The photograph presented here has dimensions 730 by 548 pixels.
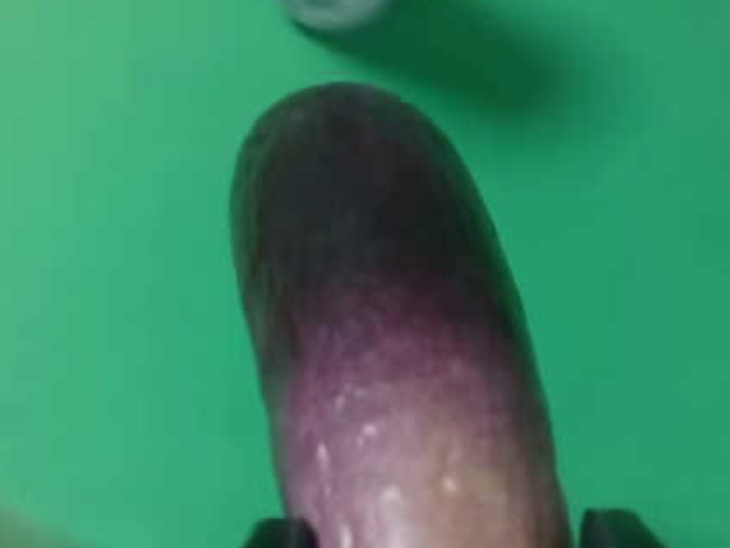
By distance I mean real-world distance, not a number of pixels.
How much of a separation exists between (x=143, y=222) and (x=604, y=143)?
16.1cm

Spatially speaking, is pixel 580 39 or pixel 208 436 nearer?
pixel 208 436

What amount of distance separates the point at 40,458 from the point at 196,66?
0.512 feet

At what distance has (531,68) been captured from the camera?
0.377m

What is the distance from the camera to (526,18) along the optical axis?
388mm

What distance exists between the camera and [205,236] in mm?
365

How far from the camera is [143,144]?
39.0 centimetres

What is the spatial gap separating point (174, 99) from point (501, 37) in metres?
0.123

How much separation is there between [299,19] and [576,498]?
0.659 feet

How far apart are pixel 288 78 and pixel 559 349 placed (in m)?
0.146

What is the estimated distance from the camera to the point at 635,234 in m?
0.339

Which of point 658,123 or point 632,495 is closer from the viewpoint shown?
point 632,495

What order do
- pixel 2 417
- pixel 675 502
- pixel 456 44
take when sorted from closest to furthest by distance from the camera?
pixel 675 502 < pixel 2 417 < pixel 456 44

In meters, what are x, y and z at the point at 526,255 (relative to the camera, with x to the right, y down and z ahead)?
(0.052, -0.006, 0.342)

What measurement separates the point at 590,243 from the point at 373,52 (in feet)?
0.367

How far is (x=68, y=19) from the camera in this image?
0.427 metres

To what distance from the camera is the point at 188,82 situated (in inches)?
15.75

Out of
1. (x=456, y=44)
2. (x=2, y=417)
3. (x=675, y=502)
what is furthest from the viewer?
(x=456, y=44)

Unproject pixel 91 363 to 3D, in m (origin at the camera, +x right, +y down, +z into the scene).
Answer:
(-0.089, 0.029, 0.350)

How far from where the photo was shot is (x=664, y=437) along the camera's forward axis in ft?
1.005

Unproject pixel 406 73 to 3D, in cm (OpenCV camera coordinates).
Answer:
(1.5, -7.2, 38.4)

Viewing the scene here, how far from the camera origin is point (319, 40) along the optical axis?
0.397m

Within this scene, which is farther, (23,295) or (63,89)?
(63,89)
